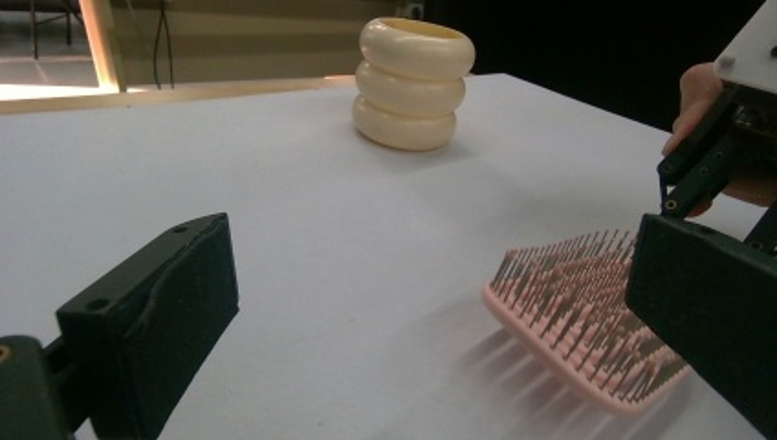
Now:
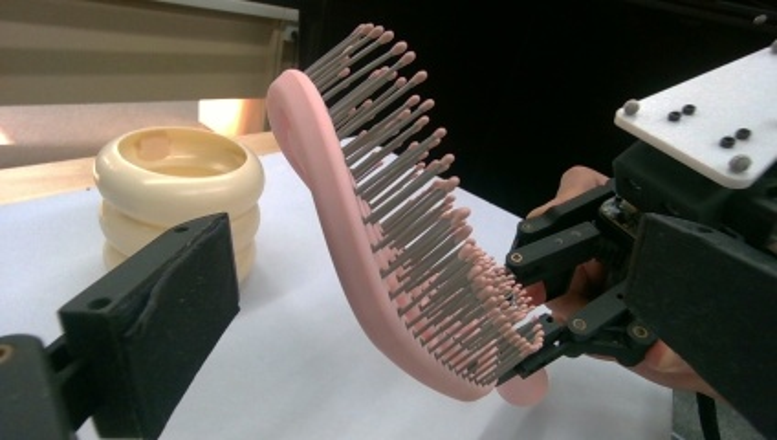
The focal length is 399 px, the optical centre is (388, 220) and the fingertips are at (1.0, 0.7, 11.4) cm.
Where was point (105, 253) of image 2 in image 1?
[355, 111]
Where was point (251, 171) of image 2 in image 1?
[467, 42]
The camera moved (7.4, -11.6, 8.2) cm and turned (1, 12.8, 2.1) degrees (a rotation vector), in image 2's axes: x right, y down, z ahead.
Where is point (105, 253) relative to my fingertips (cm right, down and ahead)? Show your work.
In image 1: (355, 111)
Lens distortion: small
Corrected for the turn = (355, 111) rotated by (-1, -12.8, -2.1) degrees = (258, 117)
Disparity in x = 258 - 105 = 153 px
Pixels from centre = 258 - 388 = -130 px
Depth = (focal length × move right - pixels from centre × move ahead) / disparity = (399 × 7.4 - (-130) × 8.2) / 153 = (2952.6 - (-1066)) / 153 = 4018.6 / 153 = 26.3 cm
Right of the camera ≈ -18.9 cm
Down from the camera ≈ 2.2 cm
From the fingertips = (right, down, depth) - fingertips = (-18.9, 2.2, 26.3) - (1.0, 0.7, 11.4) = (-19.9, 1.5, 14.9) cm
Between the fingers? no
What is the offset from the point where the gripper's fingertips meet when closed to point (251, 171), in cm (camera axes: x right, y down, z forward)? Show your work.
In image 1: (467, 42)
Lens distortion: small
Corrected for the turn = (467, 42) rotated by (-1, -12.8, -2.1) degrees = (370, 52)
Disparity in x = 370 - 251 = 119 px
Pixels from centre = 370 - 388 = -18 px
Depth = (focal length × move right - pixels from centre × move ahead) / disparity = (399 × 7.4 - (-18) × 8.2) / 119 = (2952.6 - (-147.6)) / 119 = 3100.2 / 119 = 26.1 cm
Right of the camera = (x - centre x) × depth / focal length = (251 - 388) × 26.1 / 399 = -9.0 cm
Down from the camera = (y - centre y) × depth / focal length = (171 - 220) × 26.1 / 399 = -3.2 cm
From the fingertips = (right, down, depth) - fingertips = (-9.0, -3.2, 26.1) - (1.0, 0.7, 11.4) = (-10.0, -3.9, 14.7) cm
Between the fingers? no
